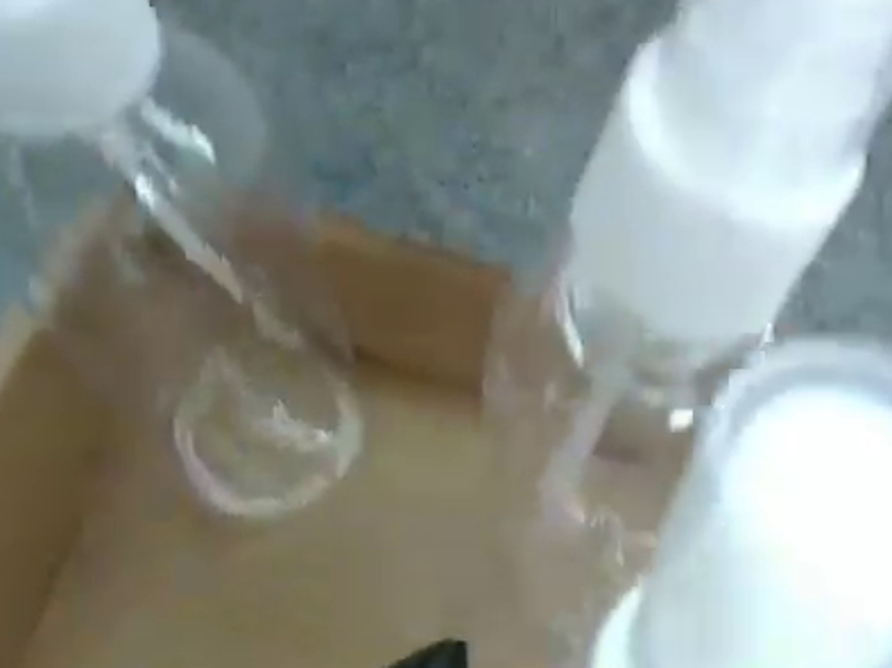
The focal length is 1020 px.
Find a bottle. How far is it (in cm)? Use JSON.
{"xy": [41, 35], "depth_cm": 9.9}
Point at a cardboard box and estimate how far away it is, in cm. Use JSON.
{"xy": [66, 653], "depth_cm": 19.0}
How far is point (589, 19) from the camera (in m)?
0.25
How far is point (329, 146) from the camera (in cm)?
23.2
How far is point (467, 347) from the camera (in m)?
0.20
